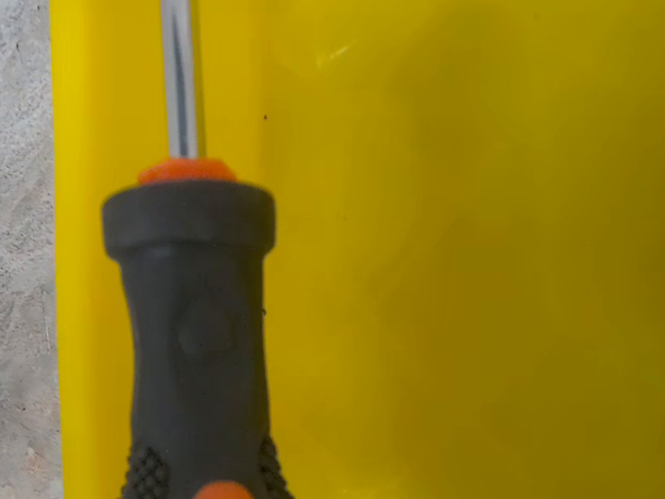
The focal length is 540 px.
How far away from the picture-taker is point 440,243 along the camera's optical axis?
5.76 inches

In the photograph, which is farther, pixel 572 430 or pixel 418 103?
pixel 418 103

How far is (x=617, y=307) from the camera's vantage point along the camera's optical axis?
0.130 metres

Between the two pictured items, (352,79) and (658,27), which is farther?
(352,79)

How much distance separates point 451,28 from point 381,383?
0.274 feet

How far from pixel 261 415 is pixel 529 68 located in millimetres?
108

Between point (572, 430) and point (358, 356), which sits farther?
point (358, 356)

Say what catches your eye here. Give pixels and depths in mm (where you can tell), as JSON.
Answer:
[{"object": "yellow bin", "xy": [649, 277], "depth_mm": 129}, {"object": "screwdriver", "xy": [202, 378]}]

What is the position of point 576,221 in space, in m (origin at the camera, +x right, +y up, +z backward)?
(0.052, 0.004, -0.136)

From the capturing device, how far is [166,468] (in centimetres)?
6.3

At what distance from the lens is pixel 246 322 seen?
0.230 ft

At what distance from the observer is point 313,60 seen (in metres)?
0.164

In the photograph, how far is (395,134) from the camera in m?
0.154

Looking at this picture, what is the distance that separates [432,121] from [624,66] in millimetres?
39

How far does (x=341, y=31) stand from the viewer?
0.161 metres

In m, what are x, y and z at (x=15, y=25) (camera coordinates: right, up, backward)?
(-0.138, 0.090, -0.235)

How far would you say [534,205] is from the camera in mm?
139
